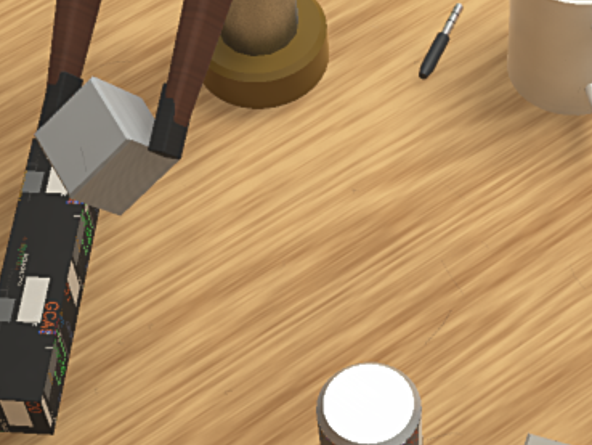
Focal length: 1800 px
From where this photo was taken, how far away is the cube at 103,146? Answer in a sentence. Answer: The cube at 103,146 sits about 0.787 metres away.
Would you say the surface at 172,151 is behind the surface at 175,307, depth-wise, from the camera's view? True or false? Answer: False.
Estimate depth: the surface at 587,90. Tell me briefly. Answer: Looks like 1.140 metres.
